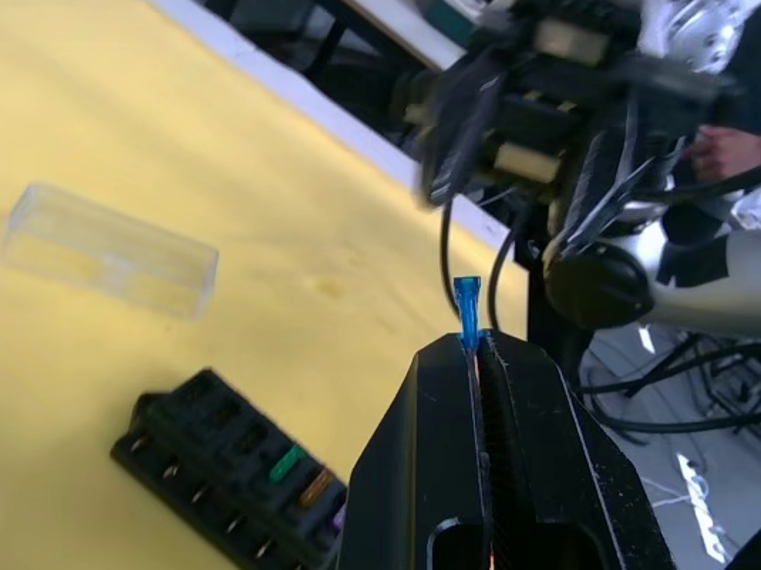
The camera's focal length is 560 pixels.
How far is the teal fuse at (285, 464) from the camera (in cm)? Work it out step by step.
True span: about 1.7 cm
Edge pixels: (270, 482), (300, 447)
Span in the image = sqrt((300 - 270)^2 + (482 - 447)^2) = 46 px
Distance = focal length * true span / span in the image = 560 * 1.7 / 46 = 20.7 cm
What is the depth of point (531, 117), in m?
0.167
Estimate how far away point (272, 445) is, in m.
0.223
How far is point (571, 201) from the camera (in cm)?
13.2
